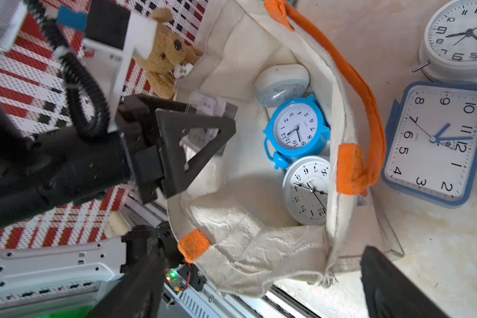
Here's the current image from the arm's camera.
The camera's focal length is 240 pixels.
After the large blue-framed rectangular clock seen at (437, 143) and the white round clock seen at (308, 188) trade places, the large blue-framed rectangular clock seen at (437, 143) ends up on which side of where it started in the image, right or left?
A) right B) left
B) left
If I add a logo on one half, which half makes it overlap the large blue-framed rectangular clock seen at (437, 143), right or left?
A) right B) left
A) right
